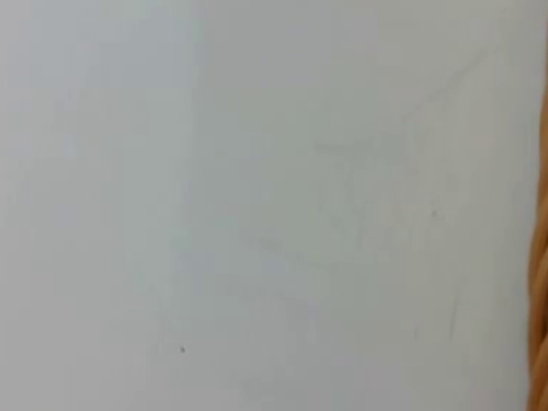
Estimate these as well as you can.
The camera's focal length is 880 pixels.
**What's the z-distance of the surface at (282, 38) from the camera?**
About 15.0 centimeters.

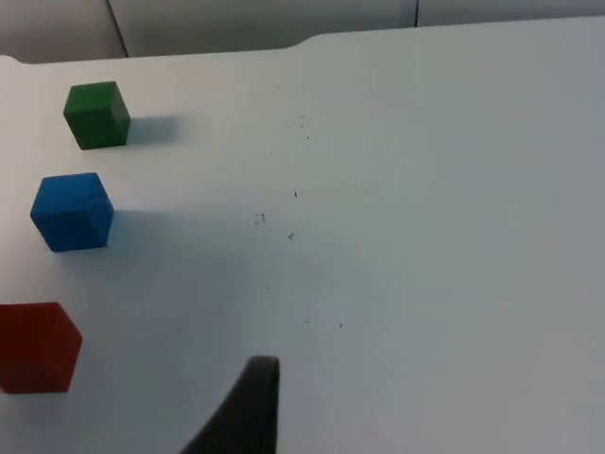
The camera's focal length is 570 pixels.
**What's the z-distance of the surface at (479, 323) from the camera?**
About 45.2 centimeters.

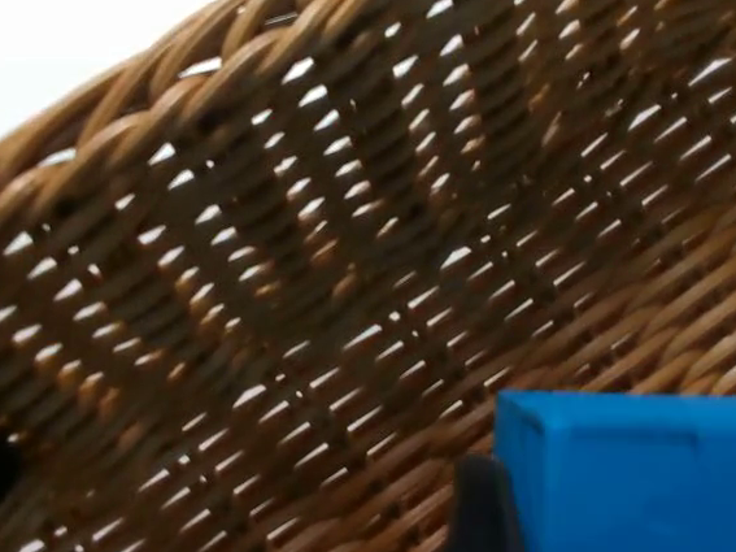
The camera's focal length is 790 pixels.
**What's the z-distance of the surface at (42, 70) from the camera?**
About 32.7 centimeters.

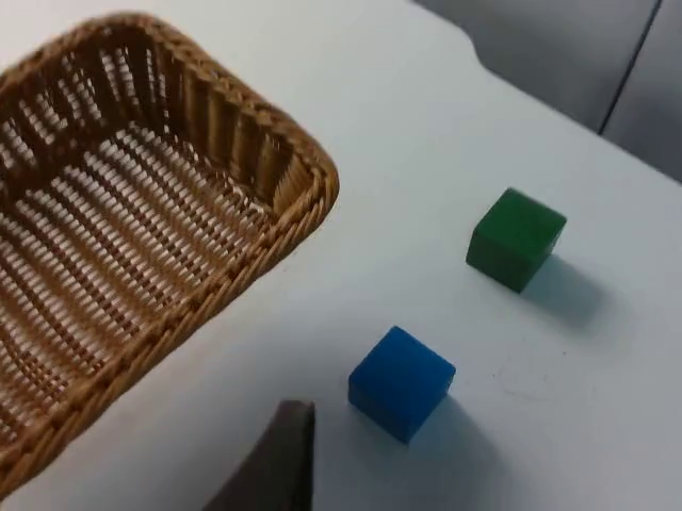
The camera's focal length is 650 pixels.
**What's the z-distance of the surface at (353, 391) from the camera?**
About 43.2 centimeters.

